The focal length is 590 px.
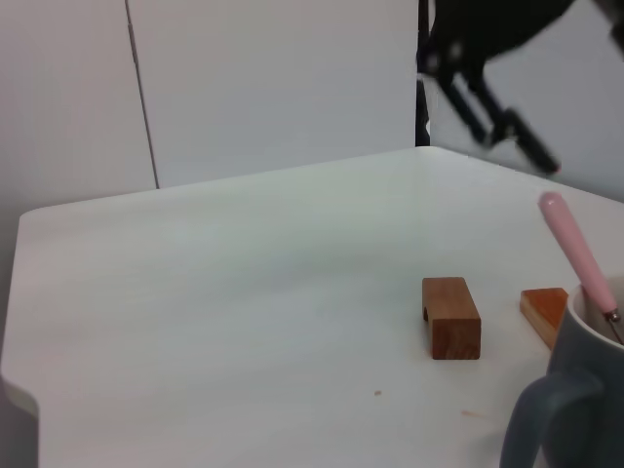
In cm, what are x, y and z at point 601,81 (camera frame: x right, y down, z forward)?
(29.5, -16.1, 62.3)

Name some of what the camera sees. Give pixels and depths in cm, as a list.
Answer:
- pale wall panel (274, 88): 78.6 cm

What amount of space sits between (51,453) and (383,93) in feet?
2.21

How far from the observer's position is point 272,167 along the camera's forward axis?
2.713 ft

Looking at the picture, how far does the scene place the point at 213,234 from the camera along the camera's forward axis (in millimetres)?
604

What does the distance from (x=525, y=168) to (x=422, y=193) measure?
15.4cm

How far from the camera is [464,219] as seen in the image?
1.989ft

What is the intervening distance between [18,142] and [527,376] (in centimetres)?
60.9

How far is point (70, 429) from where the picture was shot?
32.7 centimetres

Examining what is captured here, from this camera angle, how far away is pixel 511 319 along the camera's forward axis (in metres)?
0.41

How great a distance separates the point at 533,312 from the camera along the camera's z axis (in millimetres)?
398

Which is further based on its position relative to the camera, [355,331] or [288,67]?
[288,67]

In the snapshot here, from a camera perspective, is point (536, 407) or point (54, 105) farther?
point (54, 105)

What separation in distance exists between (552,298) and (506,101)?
426 millimetres

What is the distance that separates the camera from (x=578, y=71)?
25.44 inches

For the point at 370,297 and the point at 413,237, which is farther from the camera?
the point at 413,237

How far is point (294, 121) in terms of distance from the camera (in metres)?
0.81

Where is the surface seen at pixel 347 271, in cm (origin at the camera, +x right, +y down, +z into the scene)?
(2.5, 3.1, 50.3)
